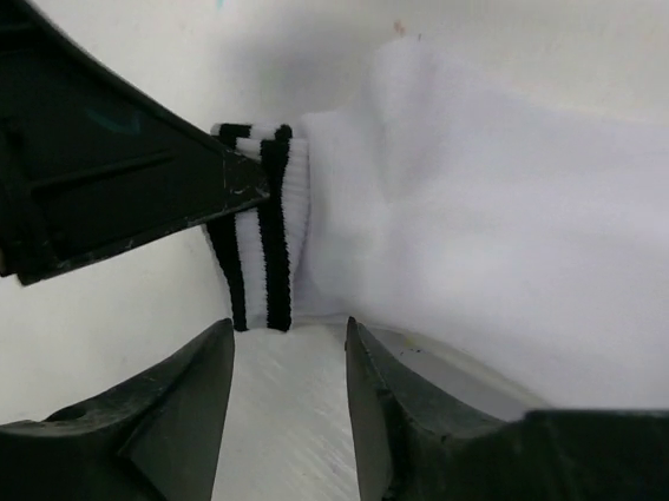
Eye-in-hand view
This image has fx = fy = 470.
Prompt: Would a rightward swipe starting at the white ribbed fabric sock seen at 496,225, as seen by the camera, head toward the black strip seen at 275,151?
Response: No

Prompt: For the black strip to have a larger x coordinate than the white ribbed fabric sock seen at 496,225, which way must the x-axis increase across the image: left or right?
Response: Left

